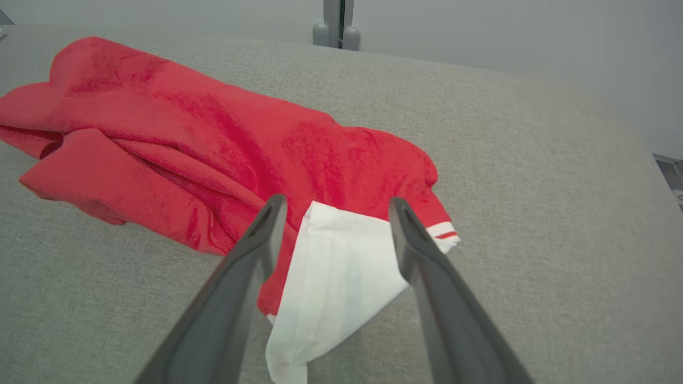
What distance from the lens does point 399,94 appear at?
29.3cm

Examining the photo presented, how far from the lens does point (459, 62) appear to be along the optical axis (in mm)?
586

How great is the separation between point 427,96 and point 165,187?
0.270 metres

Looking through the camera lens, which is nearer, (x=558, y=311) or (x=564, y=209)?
(x=558, y=311)

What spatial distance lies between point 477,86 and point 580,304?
0.245 metres

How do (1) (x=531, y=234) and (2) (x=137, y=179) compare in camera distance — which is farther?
(1) (x=531, y=234)

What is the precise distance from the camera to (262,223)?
0.300ft

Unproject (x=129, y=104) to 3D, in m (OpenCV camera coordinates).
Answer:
(-0.172, -0.069, 0.208)

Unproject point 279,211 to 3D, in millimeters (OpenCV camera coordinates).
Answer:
(-22, 8, 96)

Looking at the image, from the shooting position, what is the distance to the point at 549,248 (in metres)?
0.211

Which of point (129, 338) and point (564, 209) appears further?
point (564, 209)

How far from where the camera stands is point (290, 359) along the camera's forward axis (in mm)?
156

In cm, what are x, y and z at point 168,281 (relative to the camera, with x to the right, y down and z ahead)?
(-12.4, 6.6, 18.5)

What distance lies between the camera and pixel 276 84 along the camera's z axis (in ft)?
0.952

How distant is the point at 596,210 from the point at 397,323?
0.710ft

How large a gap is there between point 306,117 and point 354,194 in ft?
0.260

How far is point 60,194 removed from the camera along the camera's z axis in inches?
6.57

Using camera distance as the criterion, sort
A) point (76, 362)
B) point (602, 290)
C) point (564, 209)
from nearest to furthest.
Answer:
1. point (76, 362)
2. point (602, 290)
3. point (564, 209)

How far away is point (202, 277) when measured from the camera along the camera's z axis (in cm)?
18.7

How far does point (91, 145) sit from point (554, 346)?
35.7 cm

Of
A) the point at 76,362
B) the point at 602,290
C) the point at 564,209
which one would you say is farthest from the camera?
the point at 564,209

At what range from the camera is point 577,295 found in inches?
7.68

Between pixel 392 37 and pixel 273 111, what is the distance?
0.475 metres
